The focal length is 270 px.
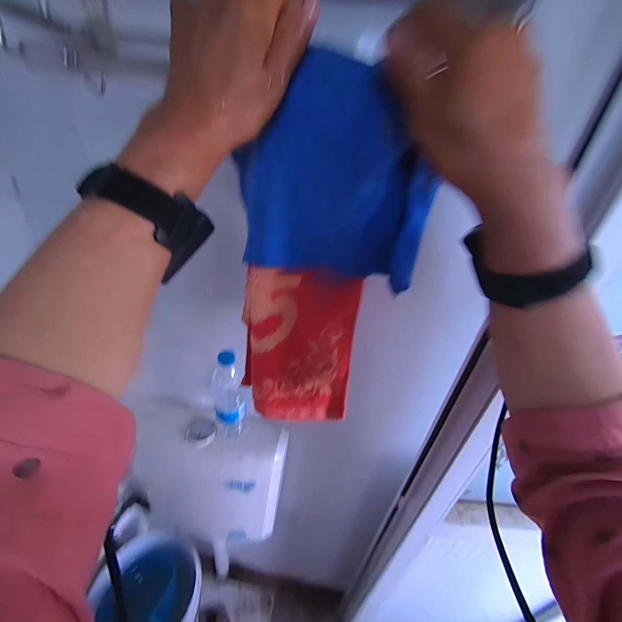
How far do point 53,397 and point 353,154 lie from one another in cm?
24.9

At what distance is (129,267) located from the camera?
0.491 feet

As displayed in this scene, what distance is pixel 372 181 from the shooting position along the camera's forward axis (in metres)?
0.231

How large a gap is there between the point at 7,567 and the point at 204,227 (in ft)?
0.708

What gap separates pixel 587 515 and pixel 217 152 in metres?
0.327

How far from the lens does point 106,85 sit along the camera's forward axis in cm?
31.8

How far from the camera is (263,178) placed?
0.230 m

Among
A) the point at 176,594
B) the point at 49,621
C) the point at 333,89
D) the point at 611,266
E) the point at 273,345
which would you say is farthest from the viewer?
the point at 176,594

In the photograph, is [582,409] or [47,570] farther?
[582,409]

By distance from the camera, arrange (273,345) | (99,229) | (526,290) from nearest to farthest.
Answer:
(99,229), (526,290), (273,345)

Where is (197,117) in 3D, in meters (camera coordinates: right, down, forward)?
(-0.071, -0.120, 0.166)

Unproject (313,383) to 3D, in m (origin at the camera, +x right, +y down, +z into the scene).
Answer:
(0.004, 0.091, 0.338)

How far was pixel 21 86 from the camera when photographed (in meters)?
0.441

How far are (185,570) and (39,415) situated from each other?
1054mm

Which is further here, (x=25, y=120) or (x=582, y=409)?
(x=25, y=120)

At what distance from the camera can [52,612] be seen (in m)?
0.102

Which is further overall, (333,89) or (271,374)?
(271,374)

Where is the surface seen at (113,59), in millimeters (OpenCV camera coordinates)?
(-244, -311, 331)

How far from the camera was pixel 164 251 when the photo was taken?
6.87 inches

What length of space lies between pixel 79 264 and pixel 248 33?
0.170m

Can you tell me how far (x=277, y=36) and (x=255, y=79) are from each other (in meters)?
0.031

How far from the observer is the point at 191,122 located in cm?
16.5

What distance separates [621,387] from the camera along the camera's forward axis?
0.173 metres
